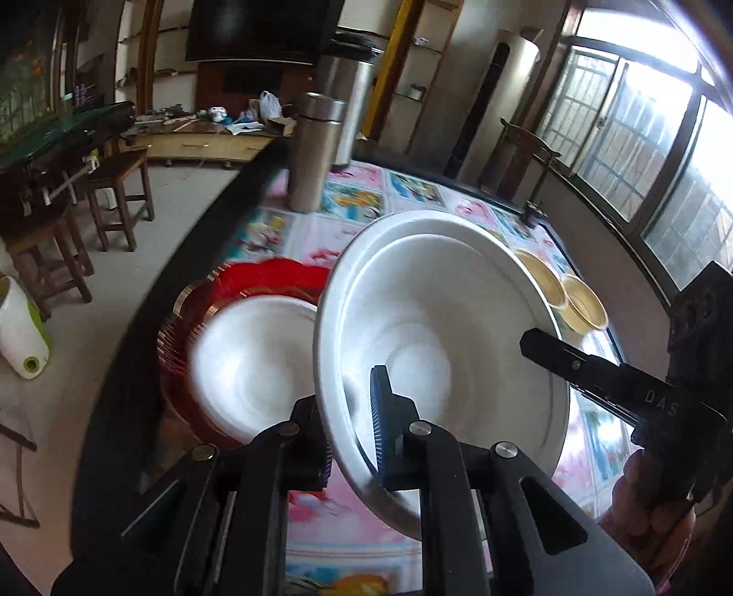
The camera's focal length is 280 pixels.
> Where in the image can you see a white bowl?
(440, 330)
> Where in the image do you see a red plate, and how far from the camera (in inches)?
(257, 284), 10.7 inches
